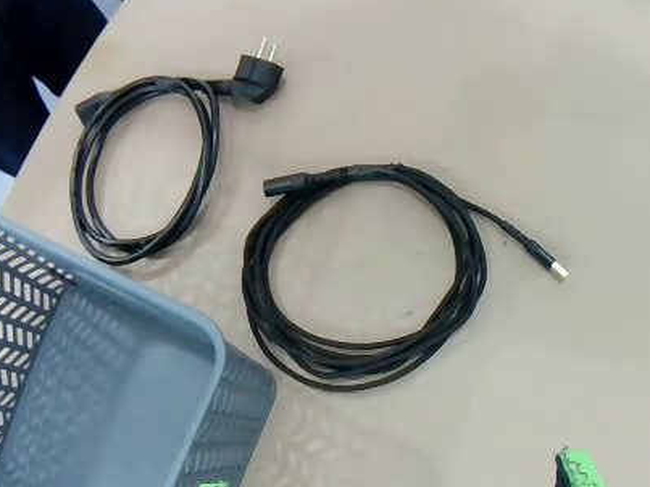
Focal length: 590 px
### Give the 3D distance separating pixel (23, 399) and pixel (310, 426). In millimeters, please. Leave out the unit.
246

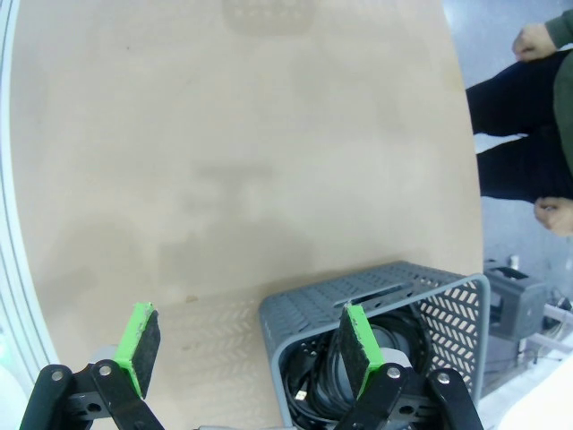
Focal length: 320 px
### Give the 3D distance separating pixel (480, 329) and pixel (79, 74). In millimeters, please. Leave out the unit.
511

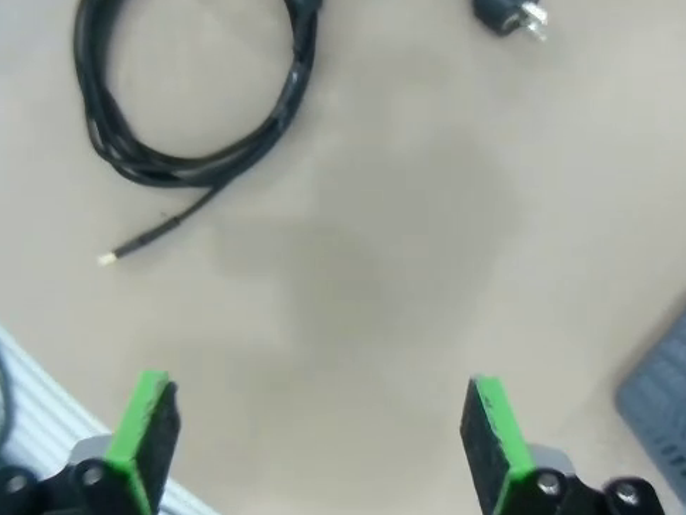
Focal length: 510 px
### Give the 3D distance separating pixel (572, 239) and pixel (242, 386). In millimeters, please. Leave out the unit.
229

